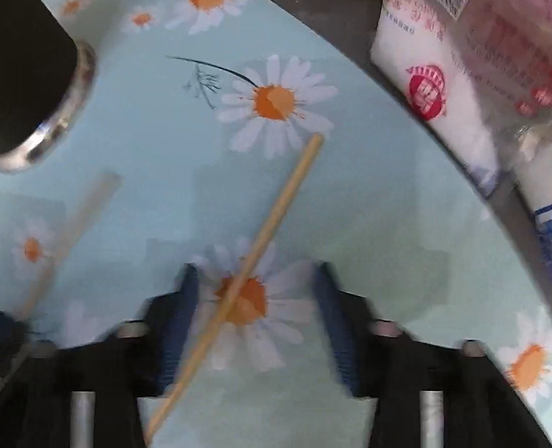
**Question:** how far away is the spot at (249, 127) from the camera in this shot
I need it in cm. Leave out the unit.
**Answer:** 14.7

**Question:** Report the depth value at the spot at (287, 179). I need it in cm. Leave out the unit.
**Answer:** 14.1

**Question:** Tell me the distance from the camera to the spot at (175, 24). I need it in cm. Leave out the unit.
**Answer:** 16.9

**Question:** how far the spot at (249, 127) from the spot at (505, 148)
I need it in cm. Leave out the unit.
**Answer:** 12.6

